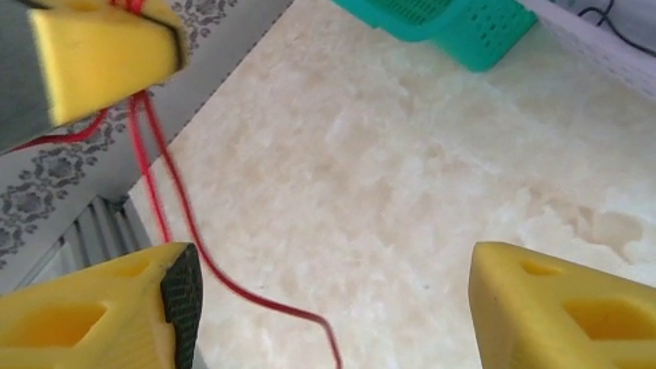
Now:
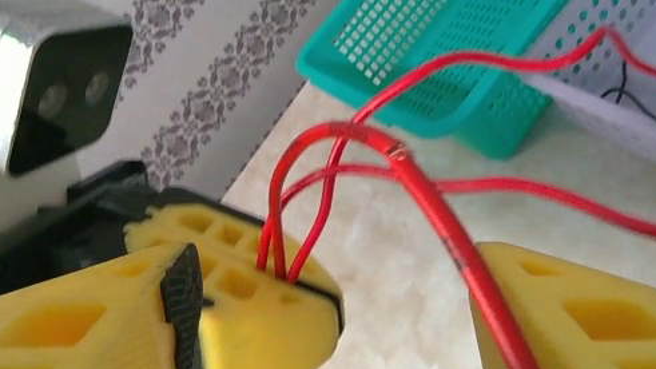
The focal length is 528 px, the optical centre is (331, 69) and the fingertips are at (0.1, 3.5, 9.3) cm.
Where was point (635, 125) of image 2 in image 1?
[607, 46]
